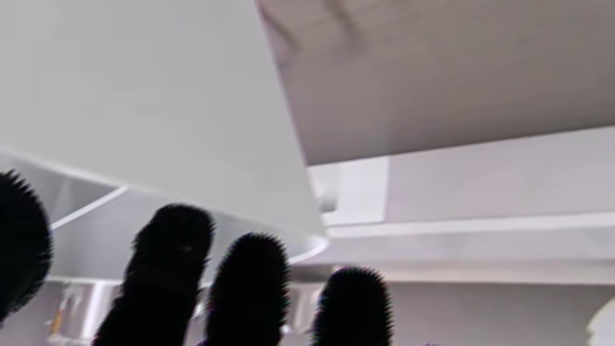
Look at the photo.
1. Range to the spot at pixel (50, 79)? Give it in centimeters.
7.4 centimeters
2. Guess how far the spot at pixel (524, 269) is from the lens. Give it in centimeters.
36.8 centimeters
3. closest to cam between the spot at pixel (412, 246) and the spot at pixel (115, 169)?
The spot at pixel (115, 169)
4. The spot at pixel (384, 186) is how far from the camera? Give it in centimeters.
43.6 centimeters
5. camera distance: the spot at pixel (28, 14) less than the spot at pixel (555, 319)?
Yes
